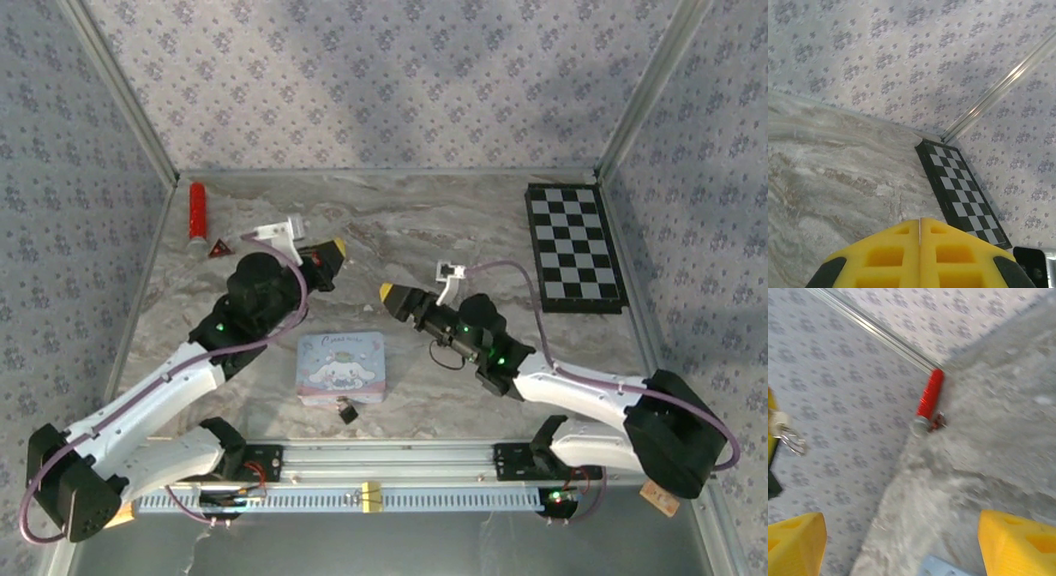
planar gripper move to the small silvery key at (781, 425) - 75 millimetres to the left, 12 millimetres up.
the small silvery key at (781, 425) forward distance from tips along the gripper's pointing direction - 69 millimetres.
